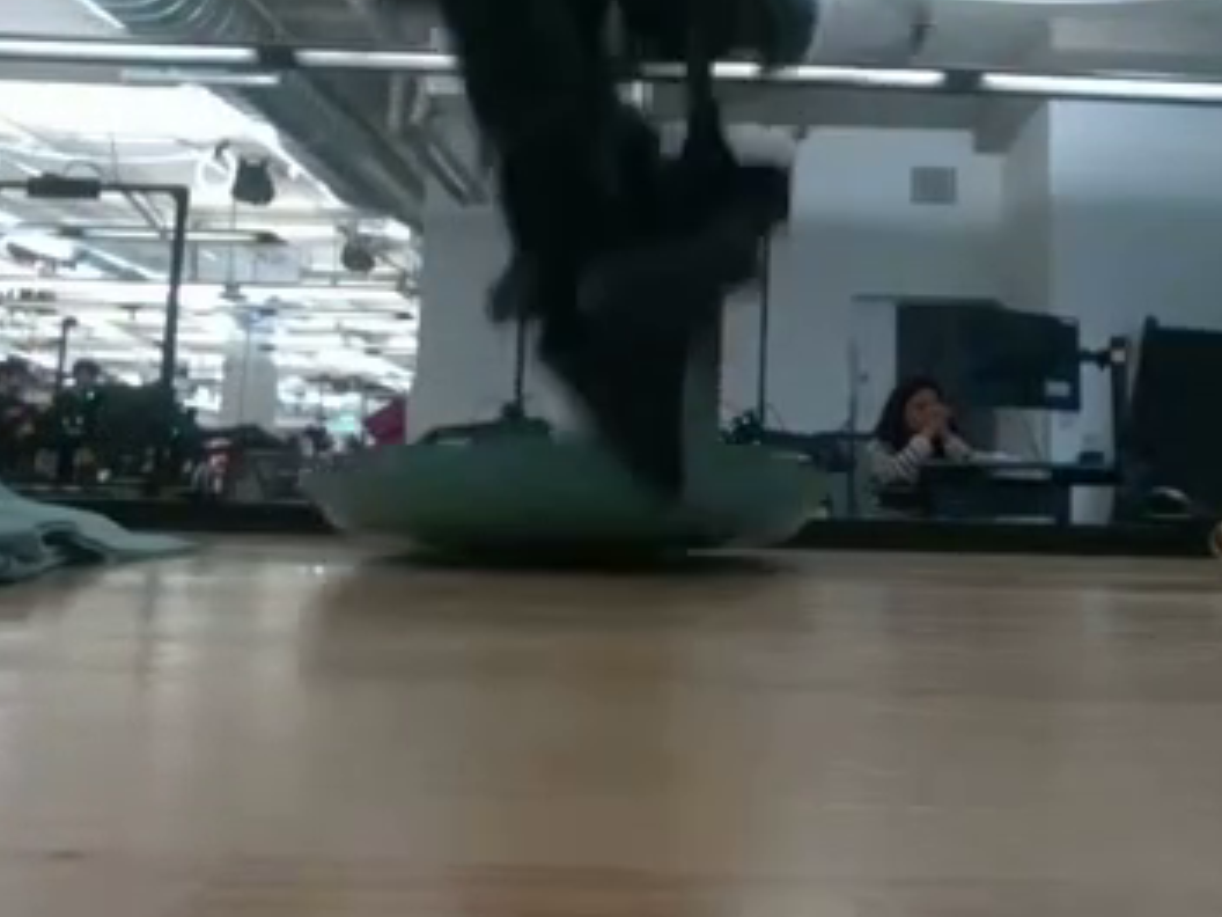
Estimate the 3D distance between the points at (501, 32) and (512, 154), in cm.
4.2
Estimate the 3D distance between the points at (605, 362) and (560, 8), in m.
0.125
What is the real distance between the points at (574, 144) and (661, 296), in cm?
8.5
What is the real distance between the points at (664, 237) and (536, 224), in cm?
7.8
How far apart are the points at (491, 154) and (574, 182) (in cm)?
3.4
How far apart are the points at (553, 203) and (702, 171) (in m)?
0.057
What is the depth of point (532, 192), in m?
0.402
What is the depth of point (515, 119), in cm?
39.7
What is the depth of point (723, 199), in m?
0.425
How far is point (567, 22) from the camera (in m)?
0.396
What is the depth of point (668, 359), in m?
0.425
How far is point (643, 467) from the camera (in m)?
0.435
